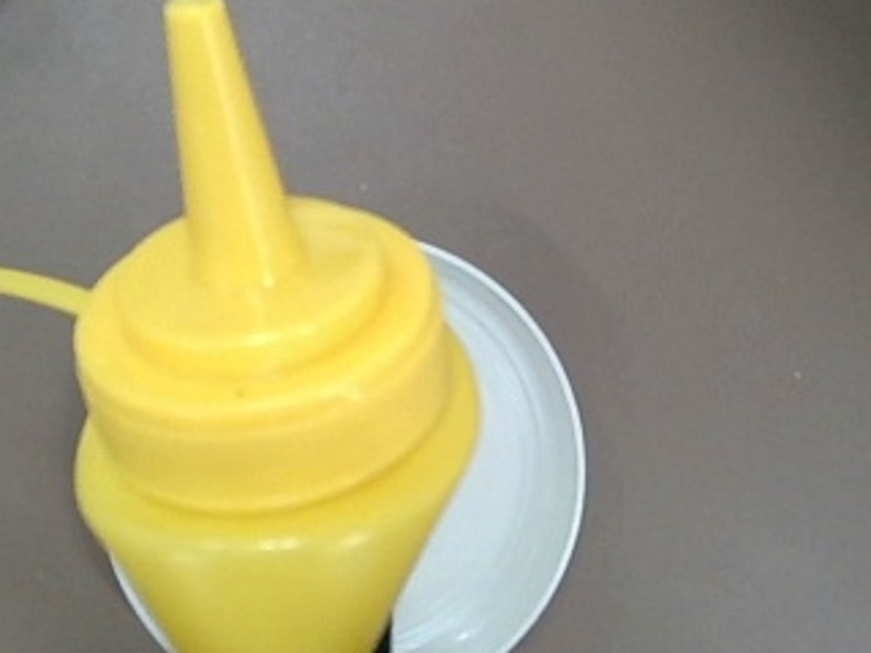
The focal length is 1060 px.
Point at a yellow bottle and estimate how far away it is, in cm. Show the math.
Location: (278, 382)
Endpoints: (109, 546), (439, 297)
Size in pixels = sqrt((439 - 109)^2 + (546 - 297)^2) = 413 px
Real size: about 4.0 cm
Depth = focal length * real size / size in pixels = 1060 * 4.0 / 413 = 10.3 cm
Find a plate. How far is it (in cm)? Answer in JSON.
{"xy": [491, 570], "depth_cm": 44.5}
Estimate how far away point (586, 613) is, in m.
0.461
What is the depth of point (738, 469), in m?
0.472
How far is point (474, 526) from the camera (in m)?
0.450
